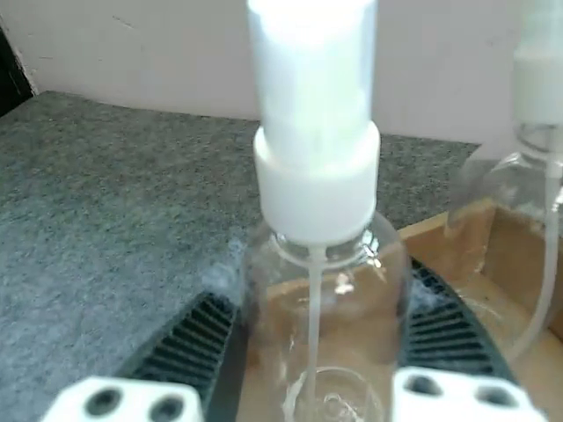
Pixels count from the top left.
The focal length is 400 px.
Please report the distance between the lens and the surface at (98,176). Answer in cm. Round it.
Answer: 29 centimeters or so.
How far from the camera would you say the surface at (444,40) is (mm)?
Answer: It's 244 millimeters away.
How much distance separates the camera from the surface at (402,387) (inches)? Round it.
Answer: Maybe 3 inches.
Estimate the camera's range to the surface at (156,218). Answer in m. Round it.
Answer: Maybe 0.25 meters.
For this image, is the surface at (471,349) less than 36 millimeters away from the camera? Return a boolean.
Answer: false
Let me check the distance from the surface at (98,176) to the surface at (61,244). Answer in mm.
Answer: It comes to 69 millimeters.
